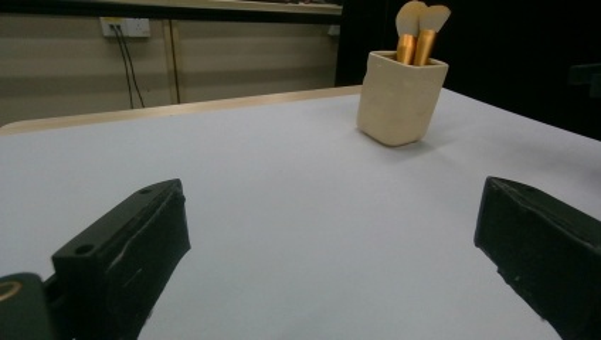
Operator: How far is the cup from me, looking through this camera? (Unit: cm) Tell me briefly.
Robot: The distance between the lens and the cup is 37.7 centimetres.
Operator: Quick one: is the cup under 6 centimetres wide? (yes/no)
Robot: no
